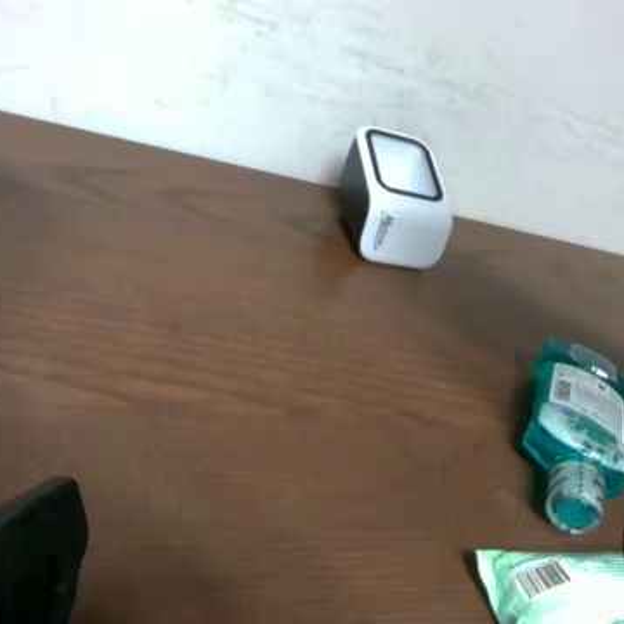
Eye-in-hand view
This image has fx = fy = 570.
required fingertip move to reach the small teal packet near (574, 588) (millimeters; count right and down and forward as positive)	108, 168, 115
